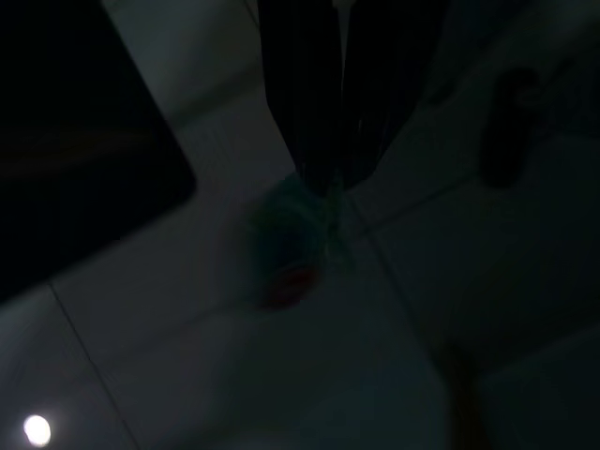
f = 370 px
Q: What distance separates the surface at (402, 317) from the camera?
A: Close to 0.698 meters.
Q: How far back from the lens is the surface at (399, 295)?
A: It's about 0.694 meters away.
Q: Estimate the camera's range to the surface at (349, 181).
A: Maybe 0.096 meters.
Q: What is the Euclidean distance between the surface at (402, 317) and the surface at (110, 394)?
A: I get 0.622 meters.
Q: Need depth of the surface at (110, 394) from the camera.
A: Roughly 0.771 meters from the viewpoint.
